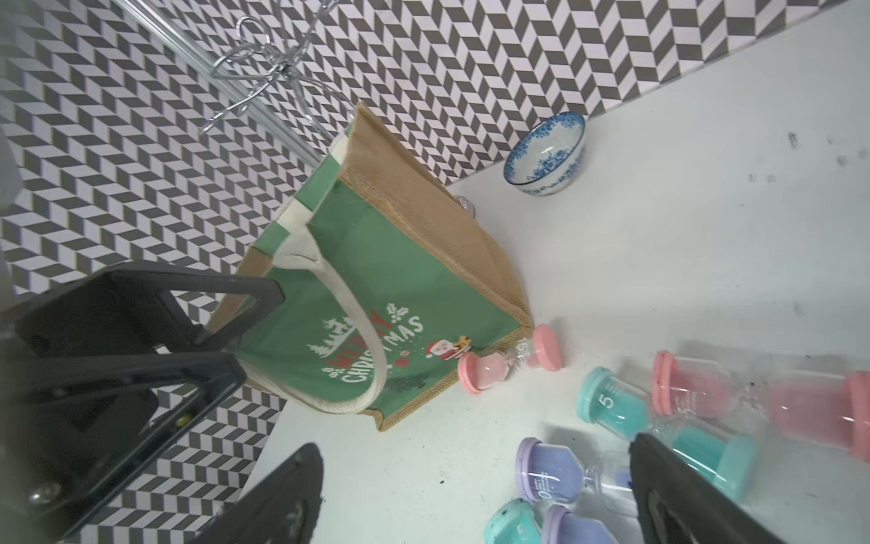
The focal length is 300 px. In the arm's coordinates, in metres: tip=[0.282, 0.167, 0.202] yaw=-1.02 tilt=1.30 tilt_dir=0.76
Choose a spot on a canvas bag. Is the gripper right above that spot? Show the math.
Canvas bag: at (400, 284)
Where the gripper would land: (628, 534)
Offset right in the picture ≈ -0.099 m
Offset up in the picture ≈ 0.160 m
Picture right, in the arm's axes = (cos(yaw), sin(yaw)) = (cos(-1.02), sin(-1.02)) = (0.523, -0.852)
Picture up, in the arm's axes = (-sin(yaw), cos(yaw)) = (0.852, 0.523)
Move = offset right · picture right + offset up · picture up = -0.099 · (0.523, -0.852) + 0.160 · (0.852, 0.523) = (0.085, 0.168) m
Goal = tip + move = (0.282, 0.167) + (0.085, 0.168) = (0.367, 0.335) m
Distance to move = √(0.085² + 0.168²) = 0.188 m
Lined up (within 0.02 m)? 0.188 ≥ 0.02, so no
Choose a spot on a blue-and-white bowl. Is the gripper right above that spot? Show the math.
Blue-and-white bowl: at (551, 171)
Where the gripper would land: (628, 534)
Offset right in the picture ≈ 0.045 m, ignoring height (the point only appears left of the landing spot because of the viewpoint)
Offset up in the picture ≈ 0.358 m
Picture right, in the arm's axes = (cos(yaw), sin(yaw)) = (cos(-1.02), sin(-1.02)) = (0.523, -0.852)
Picture up, in the arm's axes = (-sin(yaw), cos(yaw)) = (0.852, 0.523)
Move = offset right · picture right + offset up · picture up = 0.045 · (0.523, -0.852) + 0.358 · (0.852, 0.523) = (0.329, 0.149) m
Goal = tip + move = (0.282, 0.167) + (0.329, 0.149) = (0.611, 0.316) m
Distance to move = √(0.329² + 0.149²) = 0.361 m
Lined up (within 0.02 m)? 0.361 ≥ 0.02, so no
